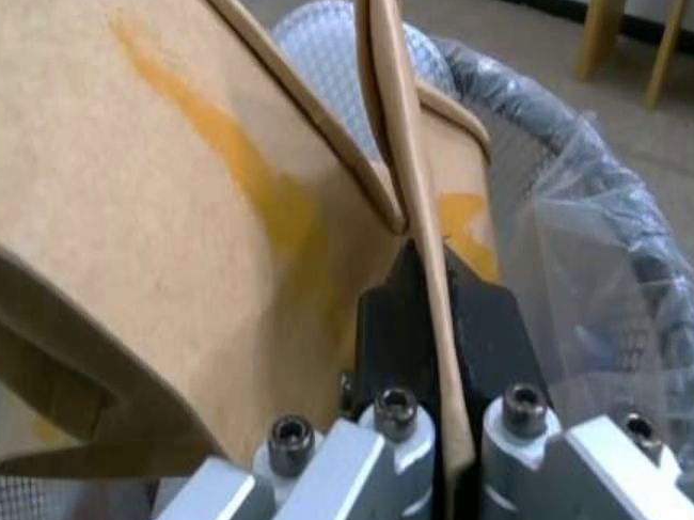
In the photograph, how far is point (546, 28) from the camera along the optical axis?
1.63 m

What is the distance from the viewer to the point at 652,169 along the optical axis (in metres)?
1.01

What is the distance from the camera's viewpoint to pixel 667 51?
1.16 m

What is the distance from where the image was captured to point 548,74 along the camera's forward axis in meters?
1.35

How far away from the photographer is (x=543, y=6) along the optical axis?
1.74 m

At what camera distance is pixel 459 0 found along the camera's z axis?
1804 millimetres
